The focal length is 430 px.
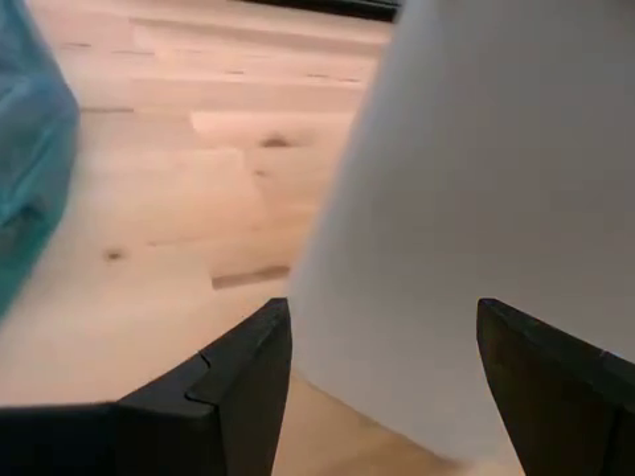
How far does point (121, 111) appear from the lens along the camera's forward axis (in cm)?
37.4

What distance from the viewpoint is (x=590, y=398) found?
0.199ft

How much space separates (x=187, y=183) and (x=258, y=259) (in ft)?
0.287

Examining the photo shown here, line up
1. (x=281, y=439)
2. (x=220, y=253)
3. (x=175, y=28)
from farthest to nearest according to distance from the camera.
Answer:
(x=175, y=28), (x=220, y=253), (x=281, y=439)

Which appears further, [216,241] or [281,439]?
[216,241]

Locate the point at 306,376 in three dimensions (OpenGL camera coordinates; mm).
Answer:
(-7, -94, -292)

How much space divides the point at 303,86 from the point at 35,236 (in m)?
0.292

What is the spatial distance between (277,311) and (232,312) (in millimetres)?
225

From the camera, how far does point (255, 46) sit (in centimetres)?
47.6

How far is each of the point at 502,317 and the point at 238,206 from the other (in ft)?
0.961

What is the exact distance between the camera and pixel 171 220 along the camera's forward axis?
334 millimetres

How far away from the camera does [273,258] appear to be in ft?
1.125

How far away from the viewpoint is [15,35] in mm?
302

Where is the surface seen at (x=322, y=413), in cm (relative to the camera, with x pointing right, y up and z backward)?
(0.4, -11.9, -29.0)

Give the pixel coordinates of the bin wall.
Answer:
[548,172]

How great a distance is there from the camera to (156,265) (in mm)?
312

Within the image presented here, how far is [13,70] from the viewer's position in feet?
0.914
